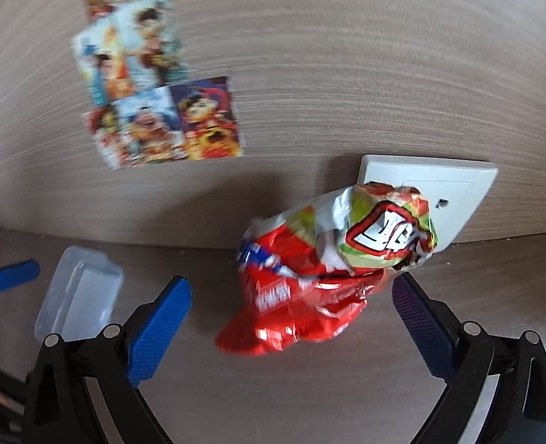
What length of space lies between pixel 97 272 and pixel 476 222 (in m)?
0.299

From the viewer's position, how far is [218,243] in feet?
0.572

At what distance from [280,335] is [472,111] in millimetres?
136

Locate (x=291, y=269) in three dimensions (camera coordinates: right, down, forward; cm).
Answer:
(0.7, 1.8, 9.2)

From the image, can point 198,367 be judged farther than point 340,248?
Yes

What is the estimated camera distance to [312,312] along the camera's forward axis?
0.320 feet

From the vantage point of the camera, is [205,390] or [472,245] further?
[472,245]

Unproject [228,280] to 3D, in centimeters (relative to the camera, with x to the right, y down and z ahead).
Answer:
(-3.0, 3.9, 16.5)

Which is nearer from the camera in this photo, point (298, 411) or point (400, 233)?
point (400, 233)

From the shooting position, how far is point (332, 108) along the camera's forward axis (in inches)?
3.61

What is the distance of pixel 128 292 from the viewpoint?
16.1cm

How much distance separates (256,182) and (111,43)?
0.100 metres

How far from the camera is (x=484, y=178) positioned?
101 mm

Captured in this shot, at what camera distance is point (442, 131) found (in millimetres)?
91

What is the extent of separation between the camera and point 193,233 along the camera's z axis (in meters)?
0.167

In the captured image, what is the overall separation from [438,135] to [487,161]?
0.043m

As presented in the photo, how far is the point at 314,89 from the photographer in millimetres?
86

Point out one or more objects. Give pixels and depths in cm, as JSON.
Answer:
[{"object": "whole counter", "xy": [292, 410], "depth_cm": 10.9}, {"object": "crumpled red snack bag", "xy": [313, 280], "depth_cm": 9.2}, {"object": "white wall plate", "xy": [447, 186], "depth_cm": 10.7}]
